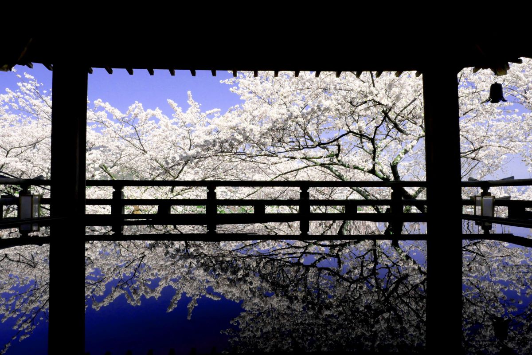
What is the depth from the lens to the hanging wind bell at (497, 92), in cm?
294.1
